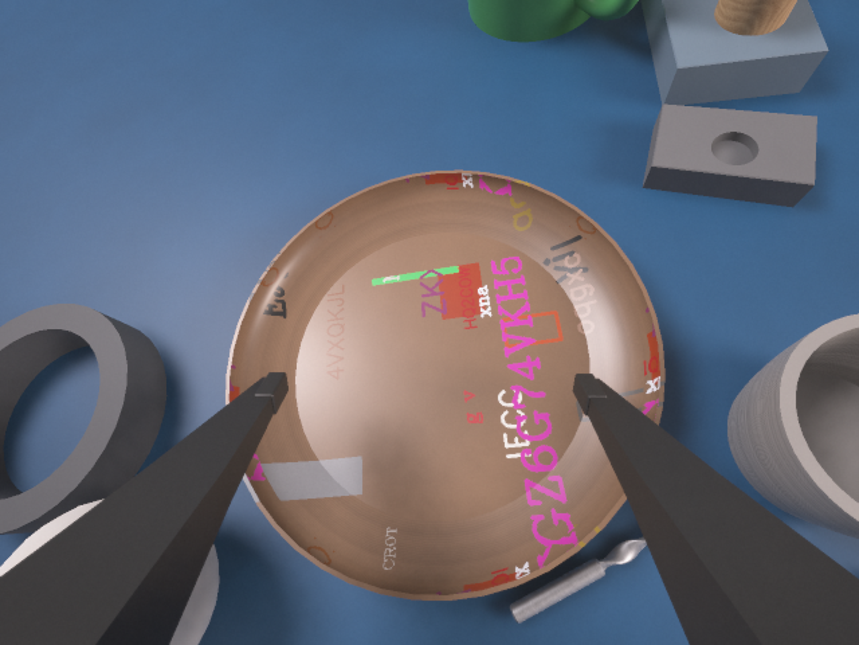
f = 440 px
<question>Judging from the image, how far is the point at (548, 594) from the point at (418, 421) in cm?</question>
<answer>7.6 cm</answer>
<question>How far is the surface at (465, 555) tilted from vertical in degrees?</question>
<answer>59°</answer>
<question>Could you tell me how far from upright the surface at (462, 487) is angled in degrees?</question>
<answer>90°</answer>
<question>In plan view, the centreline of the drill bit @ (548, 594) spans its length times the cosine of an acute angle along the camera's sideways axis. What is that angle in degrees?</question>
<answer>27°</answer>
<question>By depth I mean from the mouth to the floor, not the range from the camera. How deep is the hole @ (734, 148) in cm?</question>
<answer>0.5 cm</answer>
